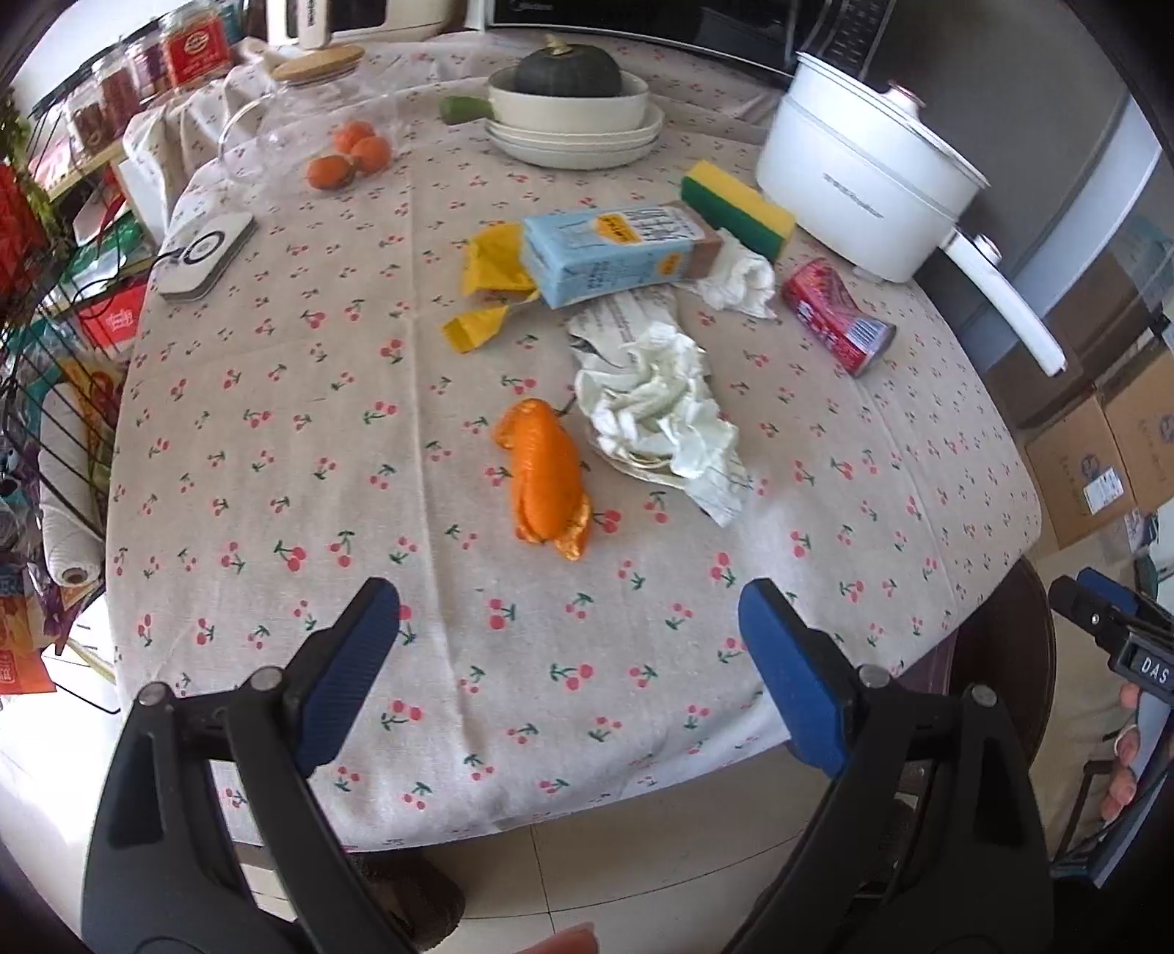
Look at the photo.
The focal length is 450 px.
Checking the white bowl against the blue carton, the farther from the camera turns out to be the white bowl.
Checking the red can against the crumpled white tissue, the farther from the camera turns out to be the red can.
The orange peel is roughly 1.3 inches across.
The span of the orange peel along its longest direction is 2.8 inches.
